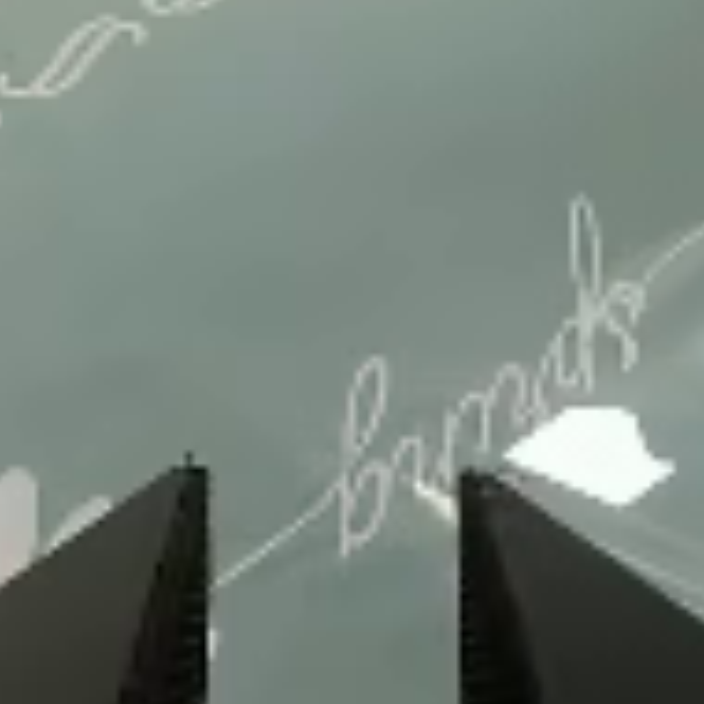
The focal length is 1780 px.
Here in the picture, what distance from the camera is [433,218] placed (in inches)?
15.46

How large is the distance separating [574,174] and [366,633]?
4.52 inches

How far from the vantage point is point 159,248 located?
0.361 metres

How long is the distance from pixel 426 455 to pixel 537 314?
42 mm

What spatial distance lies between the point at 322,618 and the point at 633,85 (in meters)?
0.142

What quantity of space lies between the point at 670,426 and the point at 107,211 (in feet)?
0.519

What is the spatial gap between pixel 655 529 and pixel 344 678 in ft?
0.296

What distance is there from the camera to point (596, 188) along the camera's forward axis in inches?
16.26

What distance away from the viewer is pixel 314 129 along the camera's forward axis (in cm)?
37.4

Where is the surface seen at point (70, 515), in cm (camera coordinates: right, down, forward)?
(-5.7, 3.3, 36.2)

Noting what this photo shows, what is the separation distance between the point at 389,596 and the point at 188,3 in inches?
5.53

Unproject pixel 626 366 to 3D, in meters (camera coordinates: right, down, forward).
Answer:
(0.066, 0.004, 0.427)

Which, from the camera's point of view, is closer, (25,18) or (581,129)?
(25,18)

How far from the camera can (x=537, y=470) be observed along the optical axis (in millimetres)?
419

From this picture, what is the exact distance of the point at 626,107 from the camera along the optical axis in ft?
1.356

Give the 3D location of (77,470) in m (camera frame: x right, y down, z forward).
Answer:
(-0.055, 0.024, 0.361)

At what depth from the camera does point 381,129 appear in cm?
38.2

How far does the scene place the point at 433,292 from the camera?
396mm

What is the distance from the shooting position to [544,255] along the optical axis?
410mm
